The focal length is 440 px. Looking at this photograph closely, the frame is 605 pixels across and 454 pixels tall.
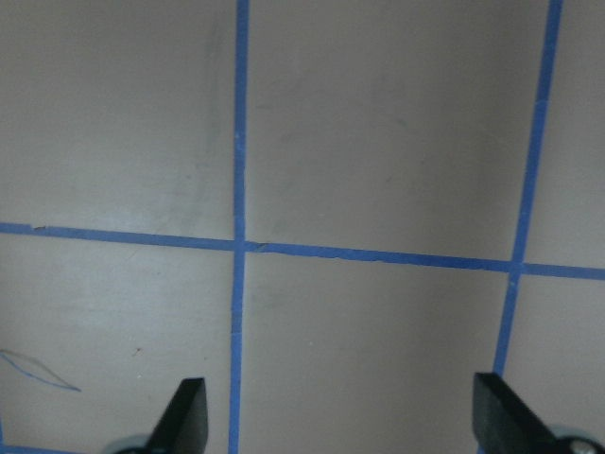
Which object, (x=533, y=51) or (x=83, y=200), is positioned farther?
(x=83, y=200)

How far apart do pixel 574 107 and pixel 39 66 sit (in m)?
0.434

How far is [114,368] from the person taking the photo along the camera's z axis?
0.422 meters

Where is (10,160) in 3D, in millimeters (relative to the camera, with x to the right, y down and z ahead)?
(-257, -58, 384)

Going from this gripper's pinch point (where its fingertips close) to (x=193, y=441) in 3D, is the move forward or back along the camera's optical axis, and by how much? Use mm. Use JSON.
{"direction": "back", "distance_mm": 33}

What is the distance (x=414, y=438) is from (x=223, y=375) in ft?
0.624

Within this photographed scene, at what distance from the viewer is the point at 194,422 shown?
0.422ft

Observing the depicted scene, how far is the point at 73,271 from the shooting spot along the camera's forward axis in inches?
15.86

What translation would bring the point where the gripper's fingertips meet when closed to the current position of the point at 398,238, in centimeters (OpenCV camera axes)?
(6.8, -4.8, 21.4)

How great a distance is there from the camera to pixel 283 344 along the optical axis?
0.404 m

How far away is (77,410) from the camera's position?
1.430ft

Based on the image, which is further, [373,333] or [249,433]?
[249,433]

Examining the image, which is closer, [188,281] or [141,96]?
[141,96]

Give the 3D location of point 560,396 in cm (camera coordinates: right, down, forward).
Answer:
(23.2, 15.4, 39.6)

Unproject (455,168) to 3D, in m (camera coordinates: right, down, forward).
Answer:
(0.123, -0.047, 0.358)

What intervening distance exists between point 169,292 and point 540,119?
13.58 inches

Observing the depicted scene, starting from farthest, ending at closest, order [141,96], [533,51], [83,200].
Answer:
[83,200], [141,96], [533,51]

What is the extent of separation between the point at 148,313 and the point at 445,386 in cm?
28.1

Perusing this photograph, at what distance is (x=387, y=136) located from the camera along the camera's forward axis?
35.7 cm

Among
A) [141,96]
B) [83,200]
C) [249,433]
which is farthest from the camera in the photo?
[249,433]

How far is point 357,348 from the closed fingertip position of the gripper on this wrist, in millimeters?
248

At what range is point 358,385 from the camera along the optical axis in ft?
1.338

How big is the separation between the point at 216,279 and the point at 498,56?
0.970 feet

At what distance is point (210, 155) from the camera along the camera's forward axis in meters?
0.370

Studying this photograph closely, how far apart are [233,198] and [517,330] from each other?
273 mm

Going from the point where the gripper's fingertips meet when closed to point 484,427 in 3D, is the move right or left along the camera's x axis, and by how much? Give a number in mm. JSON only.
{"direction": "right", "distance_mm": 44}

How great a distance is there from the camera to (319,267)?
38.5 centimetres
